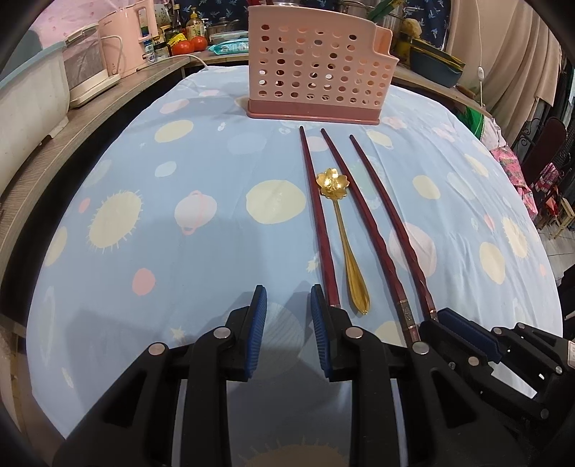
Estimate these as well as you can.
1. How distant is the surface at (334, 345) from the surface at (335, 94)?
0.266 m
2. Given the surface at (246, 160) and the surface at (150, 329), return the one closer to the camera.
the surface at (150, 329)
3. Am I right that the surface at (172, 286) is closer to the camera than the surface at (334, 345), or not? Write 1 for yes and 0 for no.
0
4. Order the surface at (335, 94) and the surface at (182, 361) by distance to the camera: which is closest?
the surface at (182, 361)
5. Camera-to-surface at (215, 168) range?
0.191 m
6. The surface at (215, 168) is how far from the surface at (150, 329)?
0.146 m
